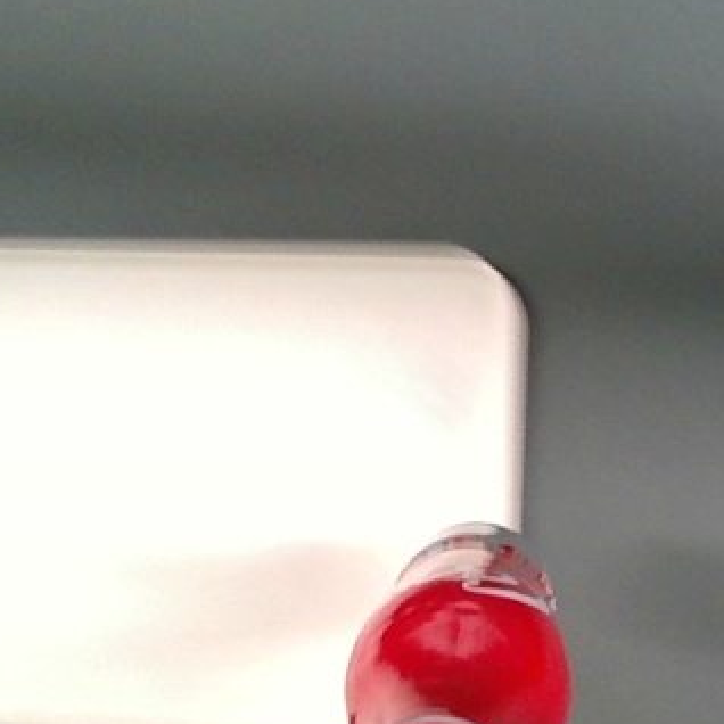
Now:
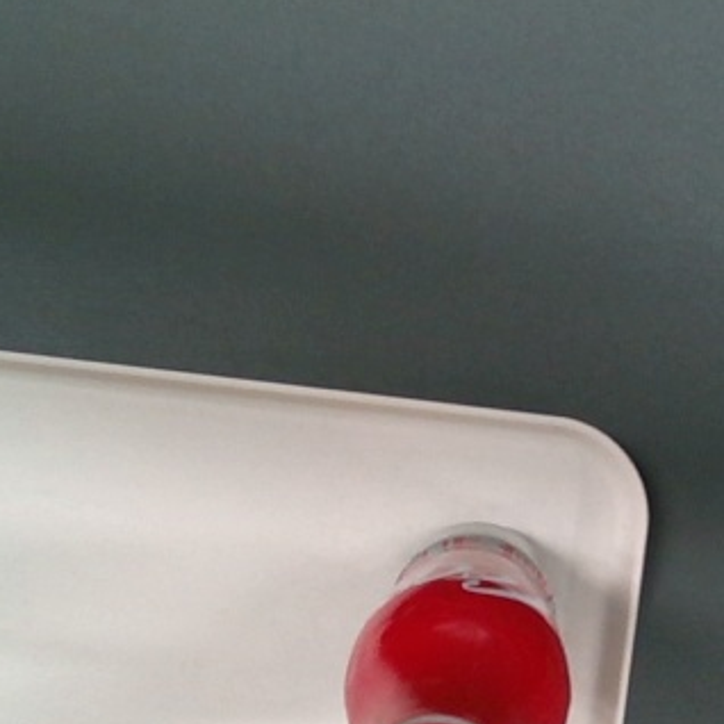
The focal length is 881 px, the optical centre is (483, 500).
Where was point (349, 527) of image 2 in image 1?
[329, 358]
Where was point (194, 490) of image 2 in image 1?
[221, 343]
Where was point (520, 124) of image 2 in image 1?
[422, 55]
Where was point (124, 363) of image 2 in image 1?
[164, 258]
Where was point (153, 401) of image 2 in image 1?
[187, 283]
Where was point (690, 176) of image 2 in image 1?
[549, 81]
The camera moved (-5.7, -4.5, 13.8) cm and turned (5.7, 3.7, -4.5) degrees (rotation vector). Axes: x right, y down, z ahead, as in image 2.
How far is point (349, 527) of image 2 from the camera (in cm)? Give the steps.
Match in image 1: (329, 358)
Lens distortion: small
With the camera's turn undone = (329, 358) rotated by (-5.7, -3.7, 4.5) degrees = (280, 432)
Shift in y = 432 − 527 = -95 px
Pixels from centre = 432 − 500 = -68 px
Depth = (focal length × move down − pixels from centre × move ahead) ÷ shift = (881 × (-4.5) − (-68) × 13.8) ÷ (-95) = (-3964.5 − (-938.4)) ÷ (-95) = -3026.1 ÷ (-95) = 31.9 cm
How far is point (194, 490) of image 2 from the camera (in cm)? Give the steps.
Match in image 1: (221, 343)
Lens distortion: small
With the camera's turn undone = (221, 343) rotated by (-5.7, -3.7, 4.5) degrees = (172, 407)
Shift in y = 407 − 490 = -83 px
Pixels from centre = 407 − 500 = -93 px
Depth = (focal length × move down − pixels from centre × move ahead) ÷ shift = (881 × (-4.5) − (-93) × 13.8) ÷ (-83) = (-3964.5 − (-1283.4)) ÷ (-83) = -2681.1 ÷ (-83) = 32.3 cm
